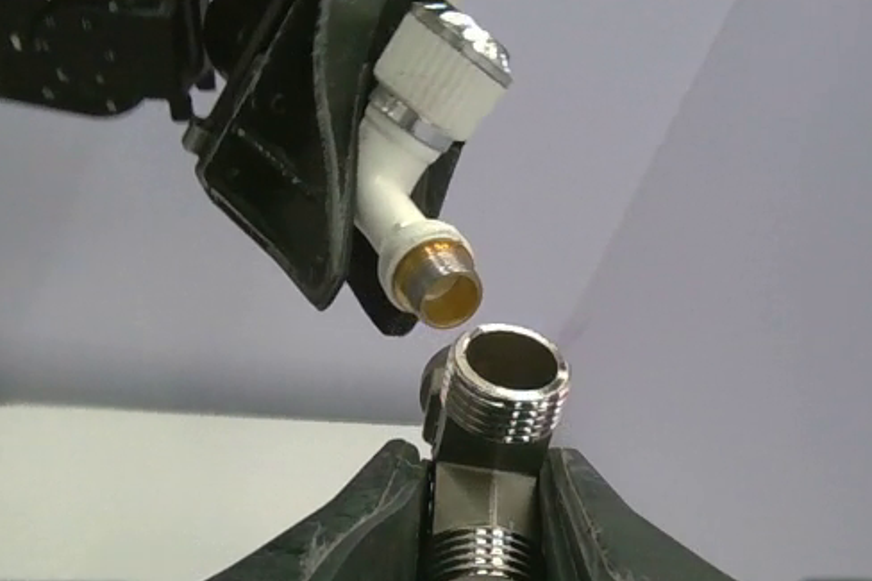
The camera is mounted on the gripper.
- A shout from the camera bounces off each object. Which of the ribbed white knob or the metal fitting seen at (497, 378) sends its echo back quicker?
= the metal fitting
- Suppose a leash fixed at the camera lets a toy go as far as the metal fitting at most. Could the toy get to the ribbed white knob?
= no
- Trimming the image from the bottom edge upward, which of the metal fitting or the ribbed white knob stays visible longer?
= the ribbed white knob
